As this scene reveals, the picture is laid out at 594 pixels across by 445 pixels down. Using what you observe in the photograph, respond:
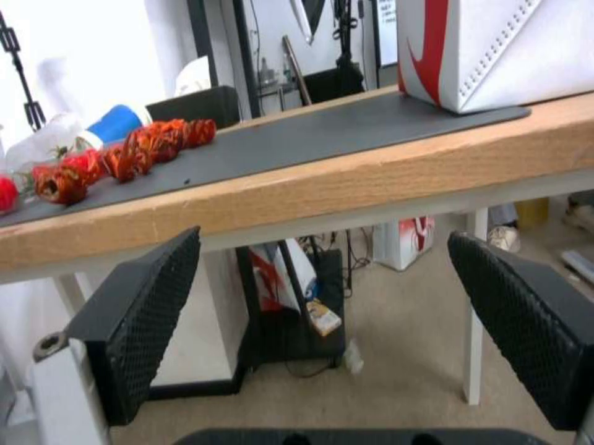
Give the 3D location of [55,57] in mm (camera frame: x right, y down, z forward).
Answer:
(-716, -368, 885)

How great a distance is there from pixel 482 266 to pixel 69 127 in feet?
2.452

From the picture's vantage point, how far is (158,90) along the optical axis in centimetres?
85.9

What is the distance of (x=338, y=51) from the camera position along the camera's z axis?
263.0 centimetres

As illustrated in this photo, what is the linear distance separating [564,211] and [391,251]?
3.299 feet

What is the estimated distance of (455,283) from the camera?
1.374 metres

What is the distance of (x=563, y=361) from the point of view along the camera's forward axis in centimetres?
7.1

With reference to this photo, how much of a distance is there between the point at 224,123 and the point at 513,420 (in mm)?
1022

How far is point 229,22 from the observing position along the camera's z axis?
1.304 m

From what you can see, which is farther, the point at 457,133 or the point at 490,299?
the point at 457,133

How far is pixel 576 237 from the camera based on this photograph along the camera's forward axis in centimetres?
146.9

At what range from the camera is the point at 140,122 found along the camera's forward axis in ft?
1.923

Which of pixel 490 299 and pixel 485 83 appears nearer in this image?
pixel 490 299

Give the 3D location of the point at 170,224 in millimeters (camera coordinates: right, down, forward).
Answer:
(-92, 1, 217)

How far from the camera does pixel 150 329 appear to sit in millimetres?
87

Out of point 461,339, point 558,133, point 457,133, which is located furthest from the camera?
point 461,339

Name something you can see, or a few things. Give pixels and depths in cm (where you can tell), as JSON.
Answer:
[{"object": "cup", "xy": [114, 123], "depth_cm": 56.0}, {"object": "shells", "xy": [133, 151]}]

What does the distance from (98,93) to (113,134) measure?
0.453 m
